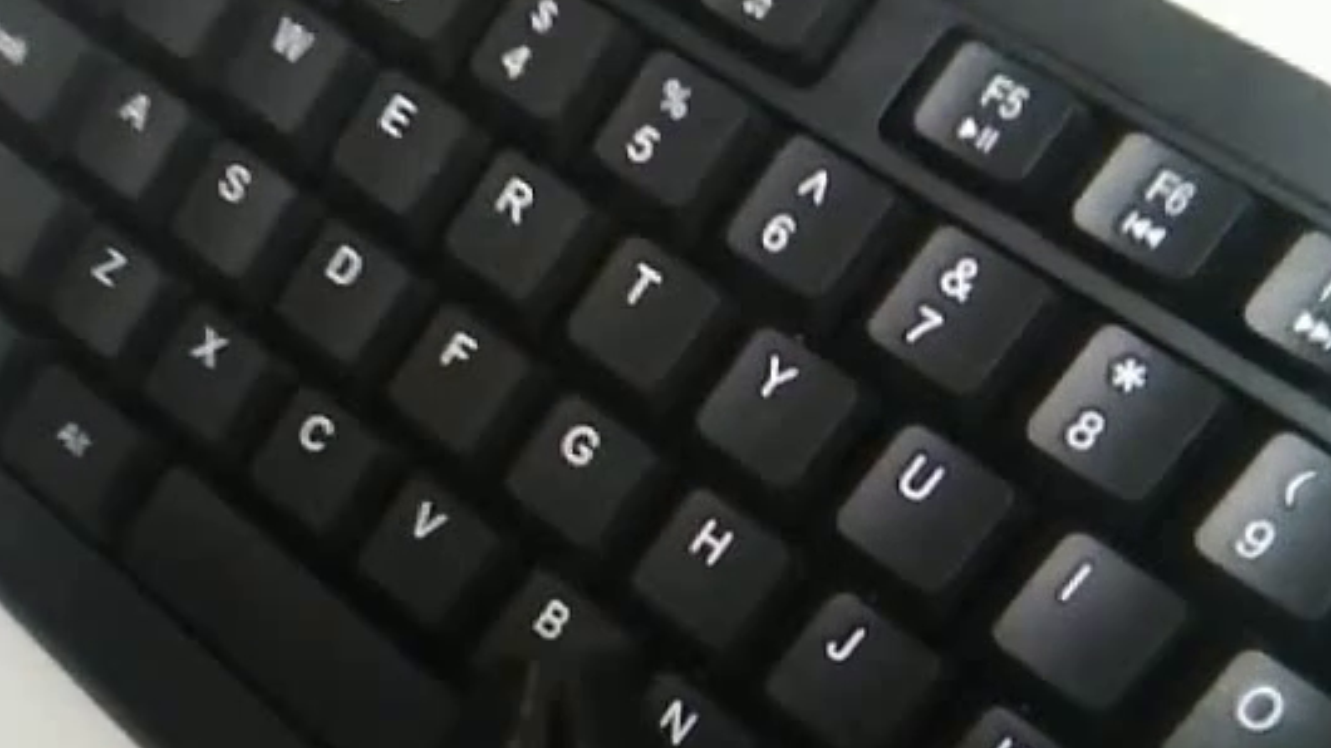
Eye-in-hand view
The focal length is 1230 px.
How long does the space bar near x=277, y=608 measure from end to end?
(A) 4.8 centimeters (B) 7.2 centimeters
A
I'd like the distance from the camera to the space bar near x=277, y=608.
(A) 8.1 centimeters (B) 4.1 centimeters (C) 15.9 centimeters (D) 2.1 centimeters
C
